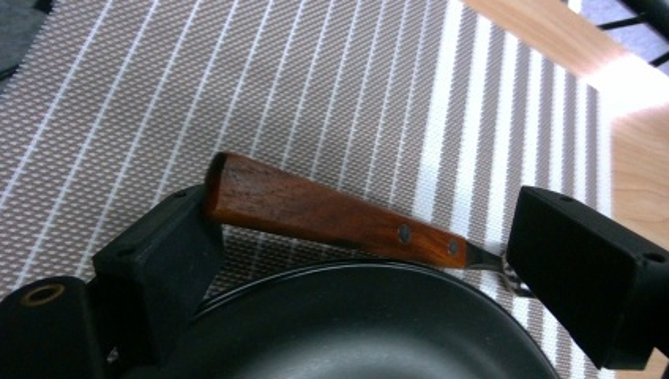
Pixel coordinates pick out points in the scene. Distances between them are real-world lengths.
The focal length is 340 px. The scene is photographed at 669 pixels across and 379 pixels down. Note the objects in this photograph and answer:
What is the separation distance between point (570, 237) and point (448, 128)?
109 millimetres

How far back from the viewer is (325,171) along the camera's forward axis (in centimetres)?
14.5

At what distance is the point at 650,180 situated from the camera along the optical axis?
246 mm

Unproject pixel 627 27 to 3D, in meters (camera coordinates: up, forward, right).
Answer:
(0.698, 1.466, 1.259)

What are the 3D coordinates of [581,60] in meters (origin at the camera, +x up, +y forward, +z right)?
(0.091, 0.239, 0.174)

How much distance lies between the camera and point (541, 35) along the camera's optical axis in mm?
225

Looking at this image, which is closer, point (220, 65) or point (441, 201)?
point (220, 65)

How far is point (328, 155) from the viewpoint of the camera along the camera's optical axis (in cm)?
14.7

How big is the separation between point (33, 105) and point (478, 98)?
0.20 metres

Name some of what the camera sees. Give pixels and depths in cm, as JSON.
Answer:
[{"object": "striped mat", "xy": [316, 87], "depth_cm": 15.1}, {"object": "wooden-handled utensil", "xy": [332, 213], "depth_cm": 9.4}]

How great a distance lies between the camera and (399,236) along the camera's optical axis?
0.373 ft

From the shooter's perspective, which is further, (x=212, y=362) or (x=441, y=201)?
(x=441, y=201)

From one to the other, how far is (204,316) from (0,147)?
8.6 cm

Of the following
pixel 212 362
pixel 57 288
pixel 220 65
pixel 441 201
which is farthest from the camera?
pixel 441 201

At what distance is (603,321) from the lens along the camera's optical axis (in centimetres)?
6.9

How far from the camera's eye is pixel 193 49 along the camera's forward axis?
0.437 ft

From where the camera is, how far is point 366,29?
0.550 ft

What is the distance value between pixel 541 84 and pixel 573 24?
0.07 m
